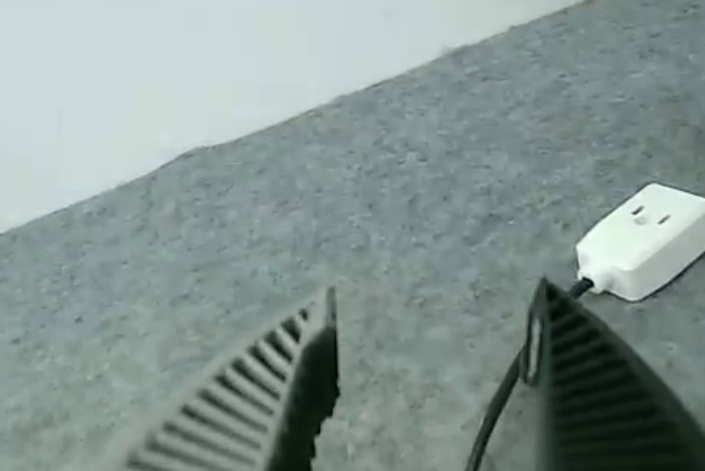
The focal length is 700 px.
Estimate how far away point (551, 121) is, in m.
0.356
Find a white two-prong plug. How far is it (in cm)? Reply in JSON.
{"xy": [663, 229], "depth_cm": 25.2}
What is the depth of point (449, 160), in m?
0.360
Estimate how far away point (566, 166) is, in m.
0.325
